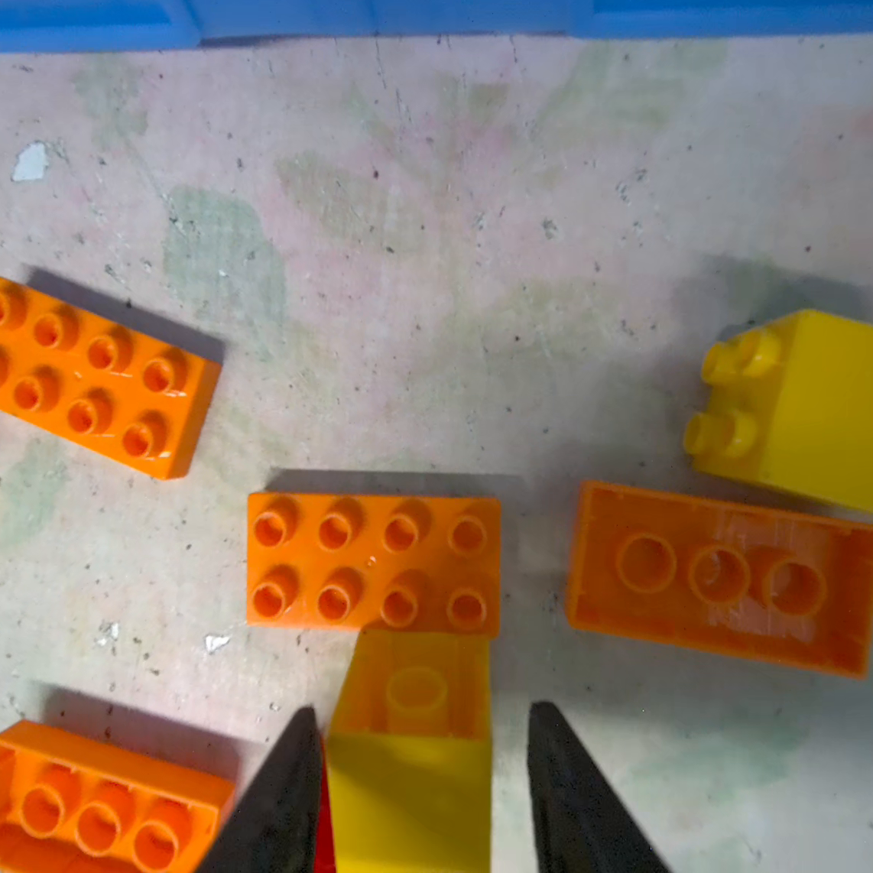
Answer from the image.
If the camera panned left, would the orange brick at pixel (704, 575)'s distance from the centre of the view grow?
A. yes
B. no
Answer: A
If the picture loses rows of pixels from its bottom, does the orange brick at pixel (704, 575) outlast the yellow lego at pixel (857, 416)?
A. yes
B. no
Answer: B
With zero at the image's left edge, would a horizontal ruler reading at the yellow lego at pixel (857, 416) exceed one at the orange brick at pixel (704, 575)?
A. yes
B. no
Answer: A
